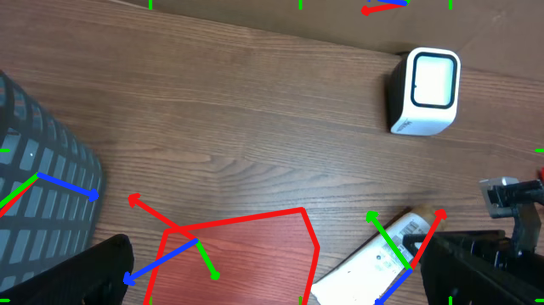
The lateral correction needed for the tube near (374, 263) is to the right.
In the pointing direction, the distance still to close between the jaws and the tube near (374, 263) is 8.2 inches.
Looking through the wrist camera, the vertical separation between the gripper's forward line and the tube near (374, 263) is 9.4 inches down.
